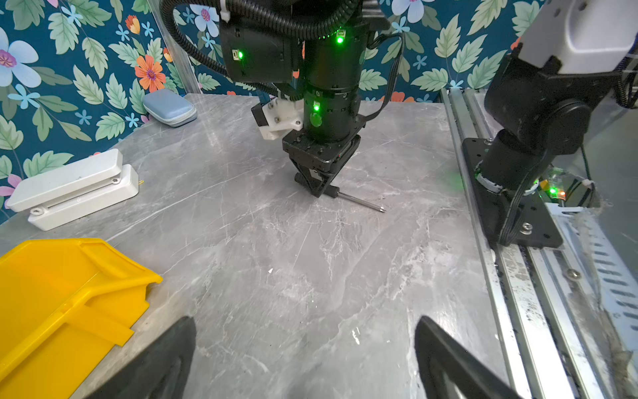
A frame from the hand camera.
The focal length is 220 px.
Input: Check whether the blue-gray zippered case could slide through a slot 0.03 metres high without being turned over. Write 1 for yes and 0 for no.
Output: 0
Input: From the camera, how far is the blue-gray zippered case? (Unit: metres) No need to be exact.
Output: 0.54 metres
